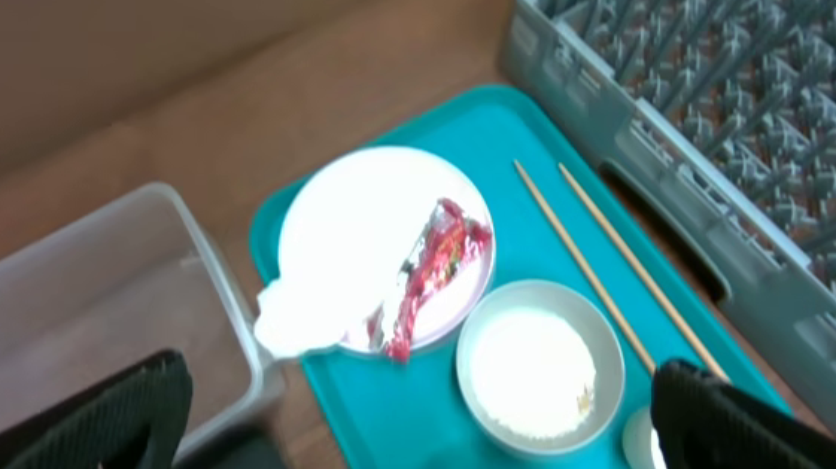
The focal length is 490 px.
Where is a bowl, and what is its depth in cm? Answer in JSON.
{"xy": [538, 295], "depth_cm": 38.2}
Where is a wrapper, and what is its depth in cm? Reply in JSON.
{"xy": [456, 235], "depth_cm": 40.6}
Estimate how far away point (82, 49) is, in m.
0.437
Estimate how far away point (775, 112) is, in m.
0.462
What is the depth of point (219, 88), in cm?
52.1
